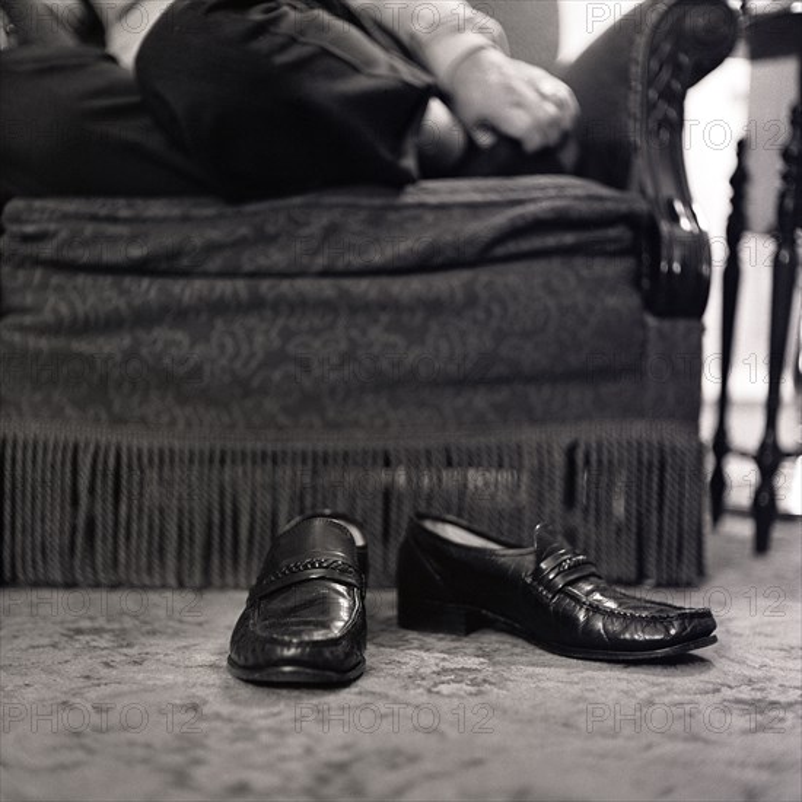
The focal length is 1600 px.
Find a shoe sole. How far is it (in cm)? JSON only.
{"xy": [495, 621], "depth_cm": 134.4}
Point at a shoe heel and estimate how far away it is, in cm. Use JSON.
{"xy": [436, 617], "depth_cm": 134.5}
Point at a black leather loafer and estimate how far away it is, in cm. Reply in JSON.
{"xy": [532, 595], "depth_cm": 128.2}
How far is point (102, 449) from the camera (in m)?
1.475
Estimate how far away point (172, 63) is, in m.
1.421
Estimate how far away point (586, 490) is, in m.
1.492
